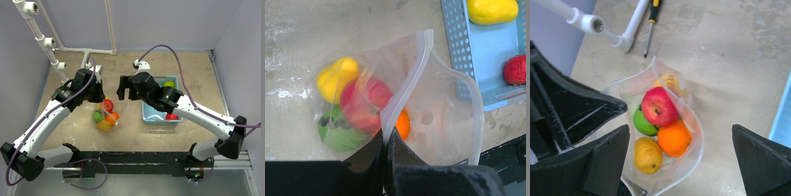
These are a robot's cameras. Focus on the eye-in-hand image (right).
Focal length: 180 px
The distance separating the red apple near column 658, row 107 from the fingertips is 16.7 centimeters.
